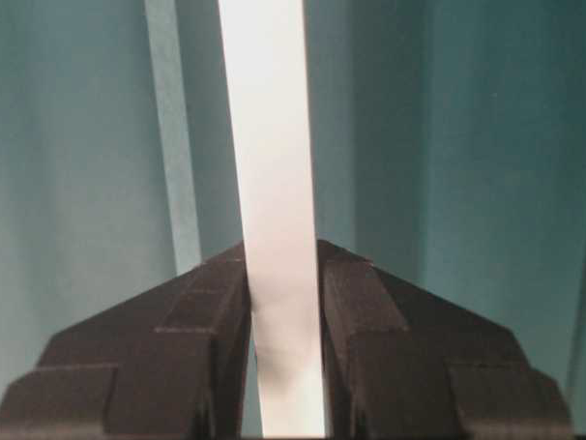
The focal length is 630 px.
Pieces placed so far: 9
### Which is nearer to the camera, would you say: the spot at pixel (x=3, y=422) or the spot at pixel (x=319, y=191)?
The spot at pixel (x=3, y=422).

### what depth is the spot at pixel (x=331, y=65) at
25.5 centimetres.

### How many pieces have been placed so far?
So far, 9 pieces have been placed.

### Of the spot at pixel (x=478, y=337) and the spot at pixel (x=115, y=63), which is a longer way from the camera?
The spot at pixel (x=115, y=63).

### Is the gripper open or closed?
Nearly closed, around a white strip

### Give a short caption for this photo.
White strip between dark gripper fingers

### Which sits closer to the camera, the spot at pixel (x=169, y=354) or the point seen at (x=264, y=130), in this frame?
The spot at pixel (x=169, y=354).

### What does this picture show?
A long white strip runs down the middle of the view between dark gripper fingers, against a blurry teal background with a paler stripe.

